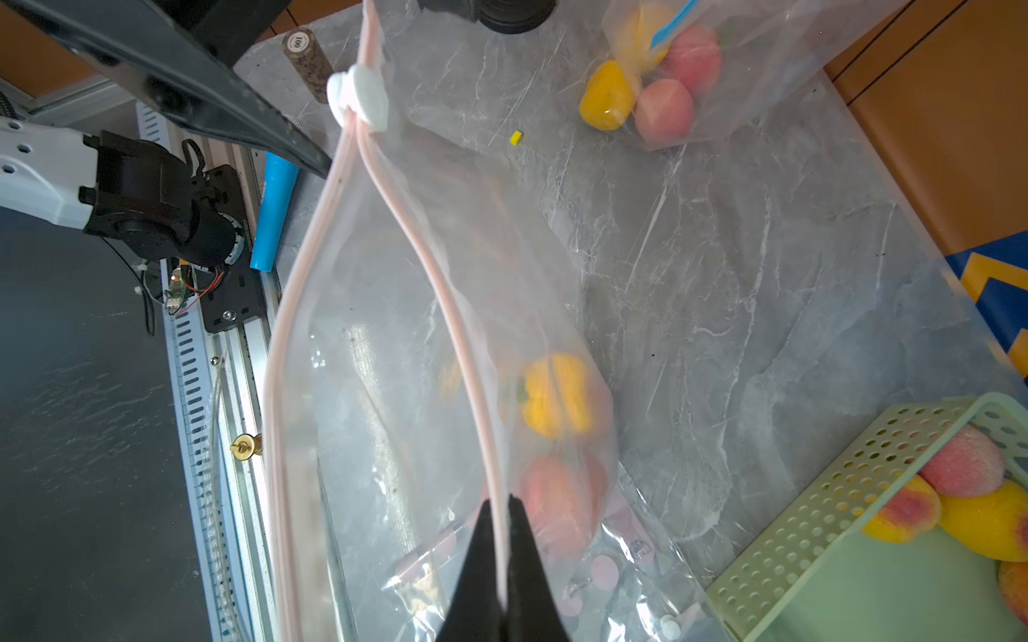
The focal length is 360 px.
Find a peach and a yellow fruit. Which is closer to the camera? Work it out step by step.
Peach: pixel (912, 513), depth ~ 29.4 cm
Yellow fruit: pixel (608, 101), depth ~ 39.7 cm
Depths: 29.4 < 39.7
Closer: peach
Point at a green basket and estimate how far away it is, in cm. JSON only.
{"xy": [854, 598], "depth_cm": 33.5}
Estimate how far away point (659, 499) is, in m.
0.364
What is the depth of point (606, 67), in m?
0.394
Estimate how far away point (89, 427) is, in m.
0.415
